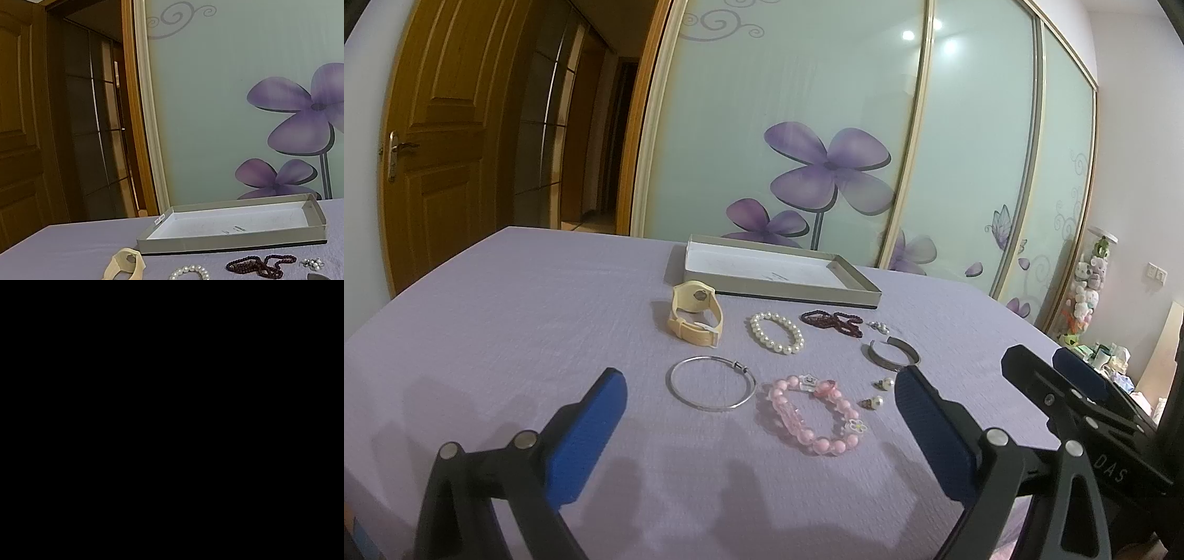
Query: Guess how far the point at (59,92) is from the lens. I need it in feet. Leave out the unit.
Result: 6.9
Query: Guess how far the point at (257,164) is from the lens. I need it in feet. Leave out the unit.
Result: 3.0
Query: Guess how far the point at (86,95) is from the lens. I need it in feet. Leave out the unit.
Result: 8.5
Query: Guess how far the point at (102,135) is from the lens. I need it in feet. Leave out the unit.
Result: 9.2
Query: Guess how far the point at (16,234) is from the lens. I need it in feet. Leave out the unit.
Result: 4.8
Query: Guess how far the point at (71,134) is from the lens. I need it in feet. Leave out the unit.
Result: 7.3
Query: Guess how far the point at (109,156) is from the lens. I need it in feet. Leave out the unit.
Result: 9.5
